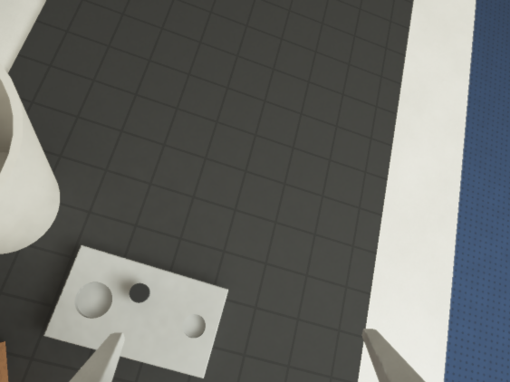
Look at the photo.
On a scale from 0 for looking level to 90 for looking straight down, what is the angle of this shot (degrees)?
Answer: about 68°
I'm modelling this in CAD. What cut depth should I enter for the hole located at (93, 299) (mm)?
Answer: about 5 mm
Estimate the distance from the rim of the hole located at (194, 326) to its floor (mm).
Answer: about 3 mm
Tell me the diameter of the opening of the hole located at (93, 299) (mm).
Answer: about 19 mm
